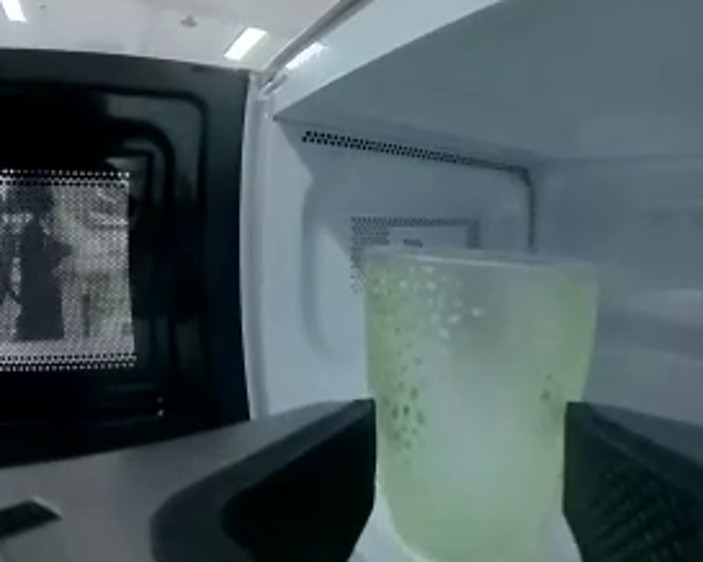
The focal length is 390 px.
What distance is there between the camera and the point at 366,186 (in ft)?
0.877

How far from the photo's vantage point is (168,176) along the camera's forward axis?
0.216 meters

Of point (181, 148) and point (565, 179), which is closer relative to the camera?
point (181, 148)

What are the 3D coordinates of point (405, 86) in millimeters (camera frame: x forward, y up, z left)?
(149, 81, -19)

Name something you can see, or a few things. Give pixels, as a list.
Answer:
- pale green translucent cup (475, 406)

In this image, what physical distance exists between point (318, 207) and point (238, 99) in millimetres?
80

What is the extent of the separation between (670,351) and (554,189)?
18.8 cm

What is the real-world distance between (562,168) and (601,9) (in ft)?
0.953

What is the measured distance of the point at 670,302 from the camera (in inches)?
9.84

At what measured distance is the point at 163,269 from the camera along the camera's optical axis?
0.227m

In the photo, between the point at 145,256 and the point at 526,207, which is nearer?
the point at 145,256

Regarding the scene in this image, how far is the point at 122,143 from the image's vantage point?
0.677ft

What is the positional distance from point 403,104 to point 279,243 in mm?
107

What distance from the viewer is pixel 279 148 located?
22.0 centimetres

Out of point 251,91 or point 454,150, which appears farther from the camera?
point 454,150

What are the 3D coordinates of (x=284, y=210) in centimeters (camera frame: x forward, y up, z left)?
(23.0, 4.0, 4.0)

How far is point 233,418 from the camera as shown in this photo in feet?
0.817

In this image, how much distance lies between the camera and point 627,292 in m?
0.284
